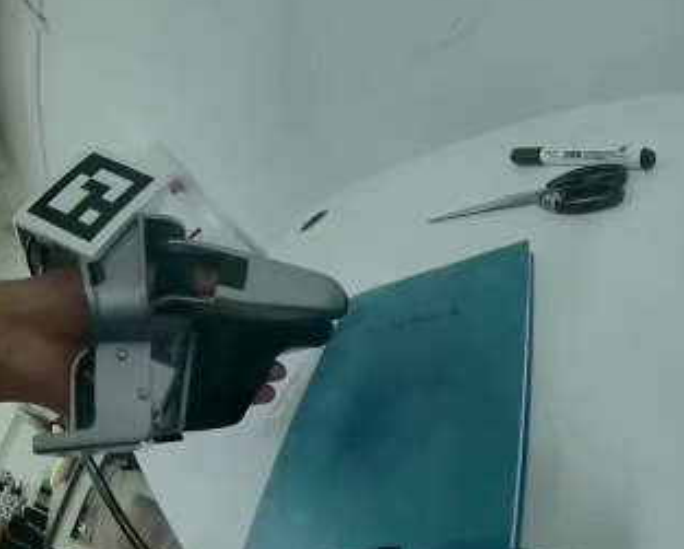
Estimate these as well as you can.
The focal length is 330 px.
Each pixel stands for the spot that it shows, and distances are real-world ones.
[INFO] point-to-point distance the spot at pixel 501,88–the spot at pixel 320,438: 27.2 in.
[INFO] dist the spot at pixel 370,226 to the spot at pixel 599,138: 10.8 in.
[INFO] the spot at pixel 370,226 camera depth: 17.0 in.
